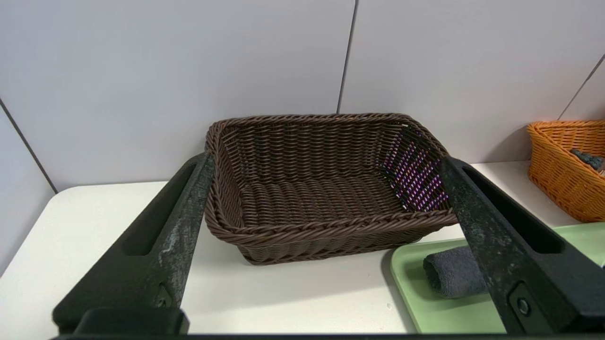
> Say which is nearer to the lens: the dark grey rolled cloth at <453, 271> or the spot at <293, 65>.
The dark grey rolled cloth at <453, 271>
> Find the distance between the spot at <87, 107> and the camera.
0.37 meters
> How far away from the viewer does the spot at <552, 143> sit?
0.46 meters
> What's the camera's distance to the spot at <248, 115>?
0.41 meters
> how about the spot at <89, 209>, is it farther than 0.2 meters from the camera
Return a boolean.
True
